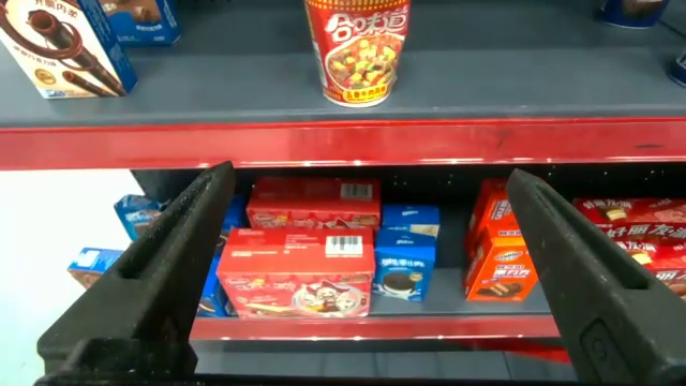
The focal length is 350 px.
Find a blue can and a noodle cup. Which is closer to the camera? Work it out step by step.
Blue can: at (629, 16), depth ≈ 42.9 cm
Noodle cup: at (358, 27), depth ≈ 26.7 cm
Compare the depths: 26.7 < 42.9
Closer: noodle cup
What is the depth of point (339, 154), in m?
0.323
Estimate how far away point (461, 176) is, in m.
0.778
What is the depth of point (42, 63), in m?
0.321
